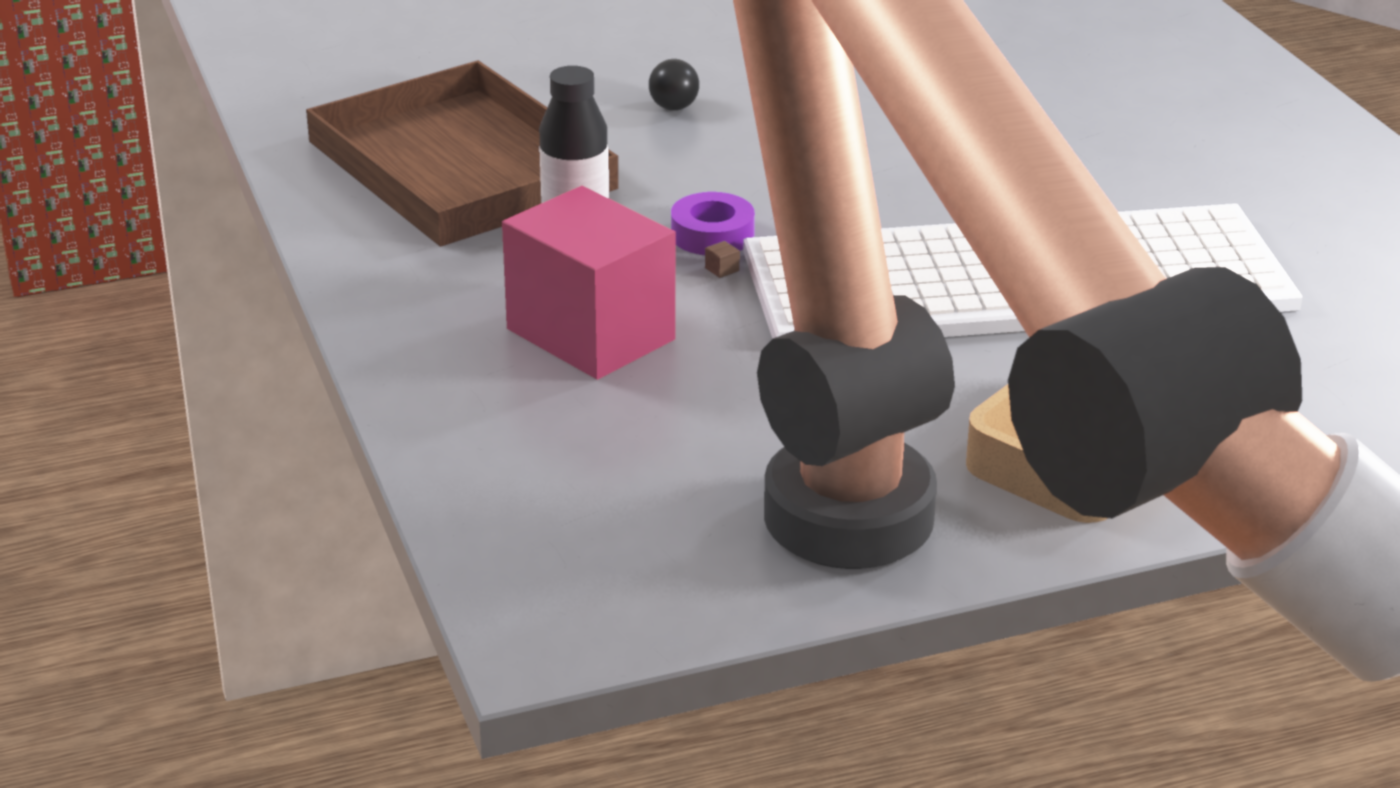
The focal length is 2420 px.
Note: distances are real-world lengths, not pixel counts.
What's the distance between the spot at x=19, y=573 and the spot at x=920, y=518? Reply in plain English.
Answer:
The estimated distance from the spot at x=920, y=518 to the spot at x=19, y=573 is 1.79 m.
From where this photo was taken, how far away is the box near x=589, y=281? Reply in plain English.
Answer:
The z-distance from the camera to the box near x=589, y=281 is 1.52 m.
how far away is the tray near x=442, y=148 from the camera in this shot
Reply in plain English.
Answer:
The range from the camera to the tray near x=442, y=148 is 1.82 m.
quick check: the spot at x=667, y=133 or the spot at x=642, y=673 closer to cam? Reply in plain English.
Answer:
Of the spot at x=667, y=133 and the spot at x=642, y=673, nearest the camera position is the spot at x=642, y=673.
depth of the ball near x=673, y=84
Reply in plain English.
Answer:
Looking through the camera, the ball near x=673, y=84 is about 1.85 m away.
